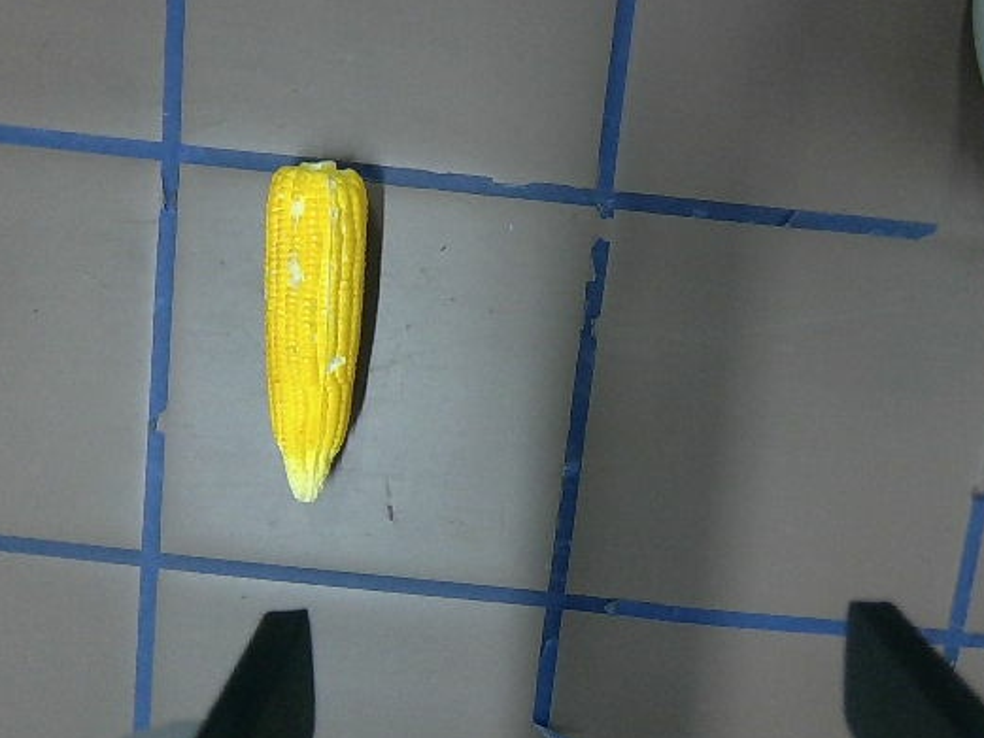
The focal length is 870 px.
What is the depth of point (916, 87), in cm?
47.1
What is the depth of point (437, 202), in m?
0.48
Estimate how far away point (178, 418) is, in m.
0.51
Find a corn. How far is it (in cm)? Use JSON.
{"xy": [316, 219], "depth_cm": 44.3}
